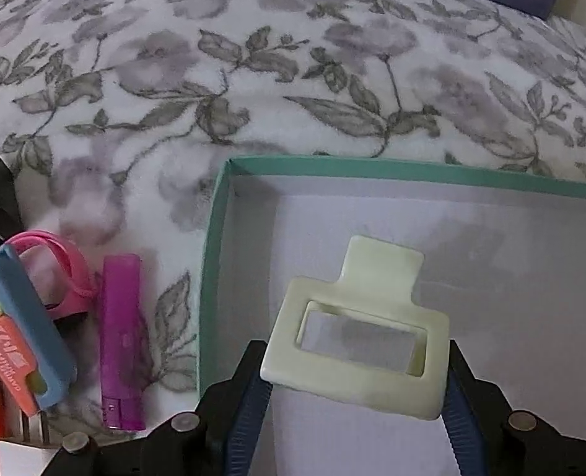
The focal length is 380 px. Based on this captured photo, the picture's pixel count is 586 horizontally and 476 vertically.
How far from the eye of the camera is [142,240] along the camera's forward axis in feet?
0.596

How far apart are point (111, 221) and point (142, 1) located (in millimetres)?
211

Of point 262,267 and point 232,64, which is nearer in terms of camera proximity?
point 262,267

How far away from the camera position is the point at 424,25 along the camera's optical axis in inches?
10.39

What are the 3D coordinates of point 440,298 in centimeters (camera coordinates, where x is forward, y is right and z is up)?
(17.4, 7.1, -3.0)

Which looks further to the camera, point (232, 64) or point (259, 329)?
point (232, 64)

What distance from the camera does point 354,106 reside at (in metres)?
0.220

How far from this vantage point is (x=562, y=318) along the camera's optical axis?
0.564 ft

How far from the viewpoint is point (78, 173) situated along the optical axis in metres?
0.194

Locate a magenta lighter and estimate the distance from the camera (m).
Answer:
(121, 321), 0.157 m

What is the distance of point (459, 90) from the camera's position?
0.236 meters

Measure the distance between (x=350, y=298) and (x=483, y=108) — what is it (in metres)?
0.200

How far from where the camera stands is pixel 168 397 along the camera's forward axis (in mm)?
153

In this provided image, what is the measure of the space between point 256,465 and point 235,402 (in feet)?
0.264

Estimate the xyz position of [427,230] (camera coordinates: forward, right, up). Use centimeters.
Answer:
(18.8, 6.9, 0.4)

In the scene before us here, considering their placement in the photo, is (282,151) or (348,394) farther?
(282,151)

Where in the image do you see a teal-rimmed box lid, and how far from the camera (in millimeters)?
(413, 168), 175 millimeters

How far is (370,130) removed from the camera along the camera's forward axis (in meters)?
0.211

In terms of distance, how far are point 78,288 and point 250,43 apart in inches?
7.53

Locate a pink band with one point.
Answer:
[54,260]
